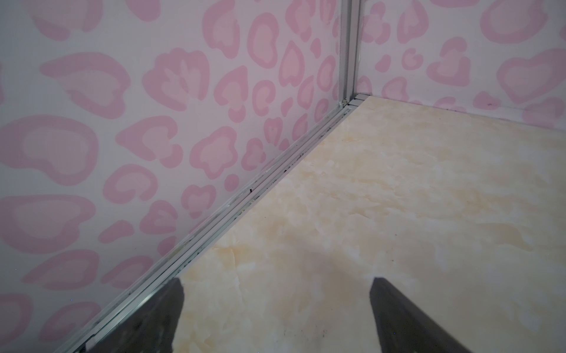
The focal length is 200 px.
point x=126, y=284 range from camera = 0.312 m
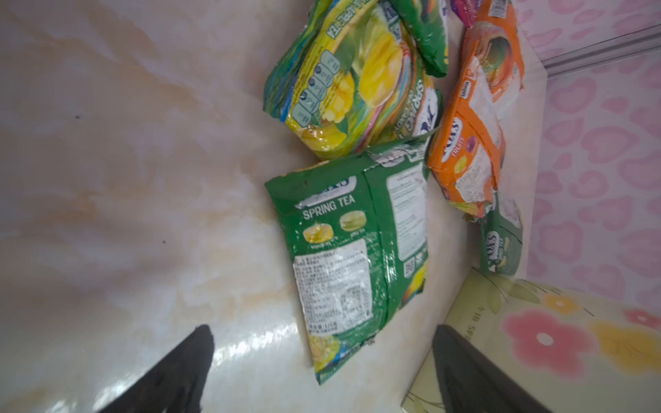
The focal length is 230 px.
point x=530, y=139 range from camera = 0.481 m
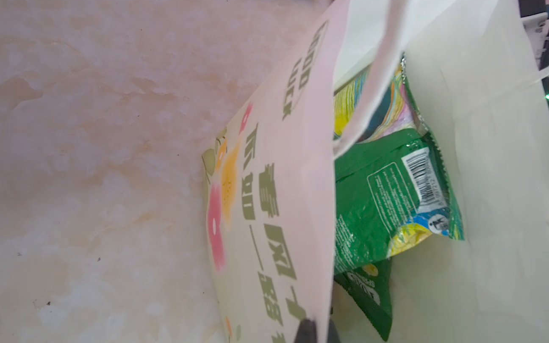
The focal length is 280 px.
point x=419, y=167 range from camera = 0.164 m
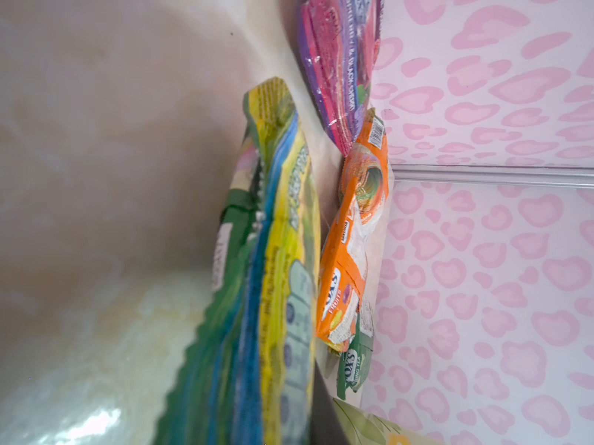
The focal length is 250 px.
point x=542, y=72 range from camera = 0.315 m
